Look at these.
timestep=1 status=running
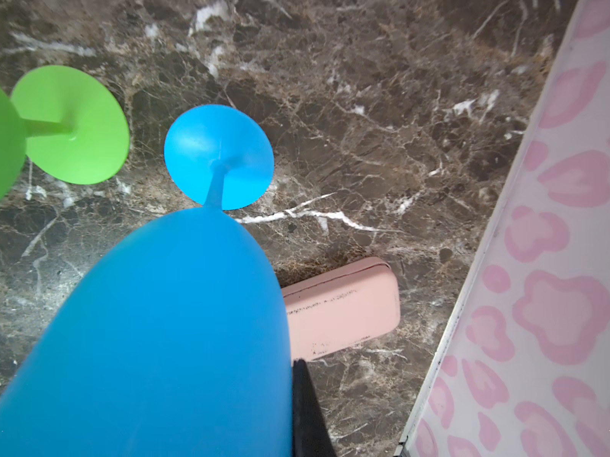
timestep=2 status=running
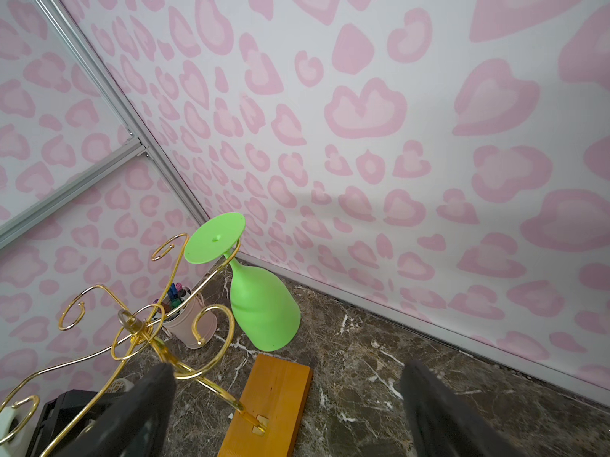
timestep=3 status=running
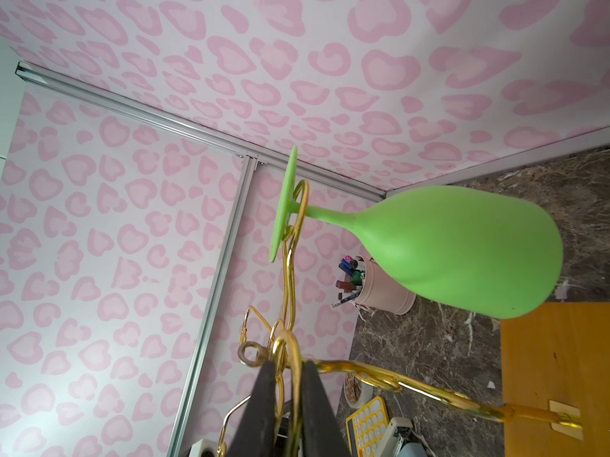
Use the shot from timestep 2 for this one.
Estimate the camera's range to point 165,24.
approx. 38.6 cm

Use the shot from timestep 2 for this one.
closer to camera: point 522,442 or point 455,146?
point 455,146

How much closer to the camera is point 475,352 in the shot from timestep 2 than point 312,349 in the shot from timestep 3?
31.5 cm

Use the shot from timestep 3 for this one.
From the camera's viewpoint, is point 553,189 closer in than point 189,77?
yes

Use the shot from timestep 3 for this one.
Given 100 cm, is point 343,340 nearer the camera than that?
yes

